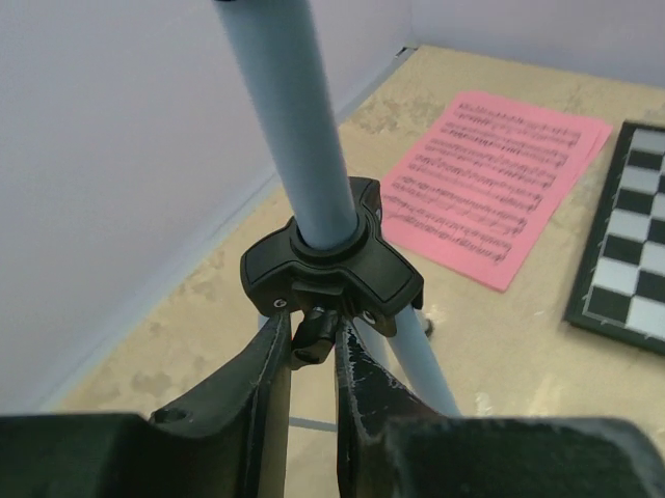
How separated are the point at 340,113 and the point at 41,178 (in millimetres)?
444

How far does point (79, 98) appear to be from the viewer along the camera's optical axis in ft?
1.41

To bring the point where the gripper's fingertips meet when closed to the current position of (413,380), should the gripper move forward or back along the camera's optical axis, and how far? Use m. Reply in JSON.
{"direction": "forward", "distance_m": 0.027}

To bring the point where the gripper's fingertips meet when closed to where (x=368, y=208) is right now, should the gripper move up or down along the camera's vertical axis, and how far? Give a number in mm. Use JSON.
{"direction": "up", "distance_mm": 39}

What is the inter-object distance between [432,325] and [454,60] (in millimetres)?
506

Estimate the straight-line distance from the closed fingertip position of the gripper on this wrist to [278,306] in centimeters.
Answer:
1.5

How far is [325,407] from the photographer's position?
0.43 metres

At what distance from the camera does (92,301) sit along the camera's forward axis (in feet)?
1.70

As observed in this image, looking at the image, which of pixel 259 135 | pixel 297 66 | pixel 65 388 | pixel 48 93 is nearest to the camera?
pixel 297 66

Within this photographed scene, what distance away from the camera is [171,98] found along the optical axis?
504 mm

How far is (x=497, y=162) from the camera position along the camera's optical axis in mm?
588

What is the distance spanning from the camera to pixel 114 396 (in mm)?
479

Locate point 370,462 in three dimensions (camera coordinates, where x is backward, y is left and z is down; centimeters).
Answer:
(-4.6, -0.4, 2.2)

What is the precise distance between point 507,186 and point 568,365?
24.0cm

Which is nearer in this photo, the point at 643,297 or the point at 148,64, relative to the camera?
the point at 643,297

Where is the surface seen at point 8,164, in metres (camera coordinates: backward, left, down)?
(-0.405, 0.294, -0.077)

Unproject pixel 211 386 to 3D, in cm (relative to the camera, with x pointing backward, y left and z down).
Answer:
(-8.8, 2.4, 2.7)

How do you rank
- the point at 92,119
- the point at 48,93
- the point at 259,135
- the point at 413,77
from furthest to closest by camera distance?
1. the point at 413,77
2. the point at 259,135
3. the point at 92,119
4. the point at 48,93

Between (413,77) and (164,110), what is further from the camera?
(413,77)

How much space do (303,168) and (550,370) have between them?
384 millimetres

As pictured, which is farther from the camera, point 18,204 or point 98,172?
point 98,172

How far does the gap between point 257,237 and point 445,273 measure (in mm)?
244

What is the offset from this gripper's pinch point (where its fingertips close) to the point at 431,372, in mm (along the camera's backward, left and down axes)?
(-24, -45, 22)

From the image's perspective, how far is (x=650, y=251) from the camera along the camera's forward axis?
0.44 meters

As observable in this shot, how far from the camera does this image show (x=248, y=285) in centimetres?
15.0

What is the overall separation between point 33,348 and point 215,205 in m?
0.27

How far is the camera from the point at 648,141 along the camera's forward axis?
53.5cm
